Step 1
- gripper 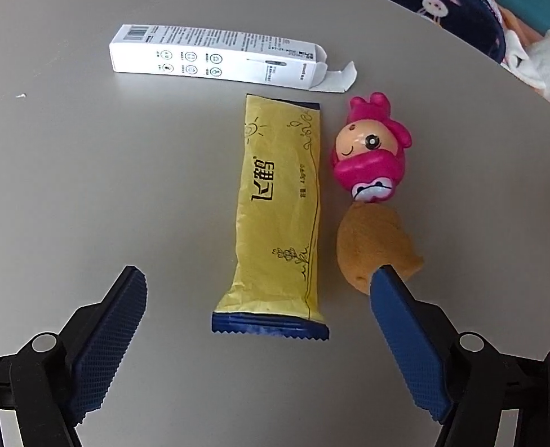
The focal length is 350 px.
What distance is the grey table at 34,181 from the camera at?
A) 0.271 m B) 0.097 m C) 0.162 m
C
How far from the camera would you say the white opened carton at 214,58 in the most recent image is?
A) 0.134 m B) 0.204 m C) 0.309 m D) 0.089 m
B
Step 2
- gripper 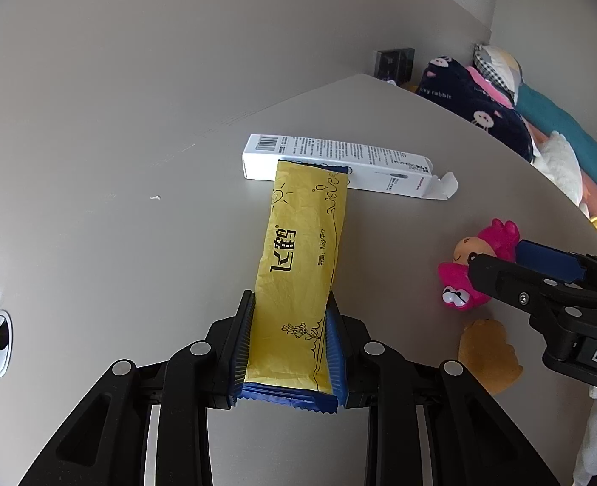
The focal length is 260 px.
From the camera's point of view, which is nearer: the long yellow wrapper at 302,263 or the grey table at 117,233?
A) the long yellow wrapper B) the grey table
A
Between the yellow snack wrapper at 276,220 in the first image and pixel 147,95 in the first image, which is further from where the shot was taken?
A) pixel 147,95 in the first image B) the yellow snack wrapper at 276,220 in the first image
A
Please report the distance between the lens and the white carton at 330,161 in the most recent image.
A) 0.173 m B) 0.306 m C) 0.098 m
A
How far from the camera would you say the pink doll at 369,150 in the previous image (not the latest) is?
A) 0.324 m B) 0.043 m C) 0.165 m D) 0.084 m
C
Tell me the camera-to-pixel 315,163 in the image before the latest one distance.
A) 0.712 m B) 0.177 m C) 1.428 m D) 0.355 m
B
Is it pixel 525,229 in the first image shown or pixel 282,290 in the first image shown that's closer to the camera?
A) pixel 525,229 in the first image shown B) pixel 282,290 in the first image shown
B
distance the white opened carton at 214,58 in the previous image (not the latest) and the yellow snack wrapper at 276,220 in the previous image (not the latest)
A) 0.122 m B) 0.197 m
A
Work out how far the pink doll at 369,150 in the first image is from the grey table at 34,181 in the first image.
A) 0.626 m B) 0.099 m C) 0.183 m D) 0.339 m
C
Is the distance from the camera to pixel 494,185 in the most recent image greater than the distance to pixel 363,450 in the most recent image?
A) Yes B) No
A
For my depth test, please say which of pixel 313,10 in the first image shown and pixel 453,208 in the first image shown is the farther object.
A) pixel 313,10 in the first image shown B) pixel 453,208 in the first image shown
A
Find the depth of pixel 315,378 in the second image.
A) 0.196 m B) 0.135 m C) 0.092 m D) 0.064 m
C
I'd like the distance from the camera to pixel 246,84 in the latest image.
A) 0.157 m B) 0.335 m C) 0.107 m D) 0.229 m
D
